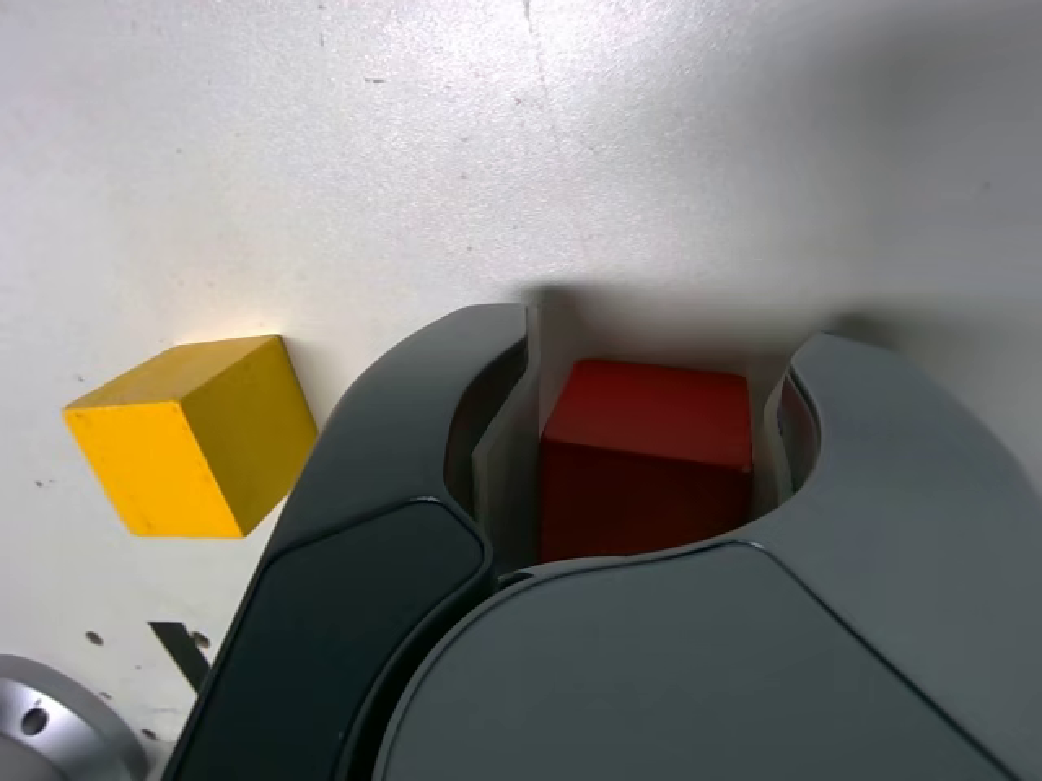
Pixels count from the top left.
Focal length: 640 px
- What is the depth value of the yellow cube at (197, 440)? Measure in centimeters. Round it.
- 15 cm
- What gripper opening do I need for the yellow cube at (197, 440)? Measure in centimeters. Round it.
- 6 cm
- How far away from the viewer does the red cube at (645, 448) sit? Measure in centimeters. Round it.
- 12 cm
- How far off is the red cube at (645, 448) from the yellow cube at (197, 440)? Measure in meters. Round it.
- 0.10 m
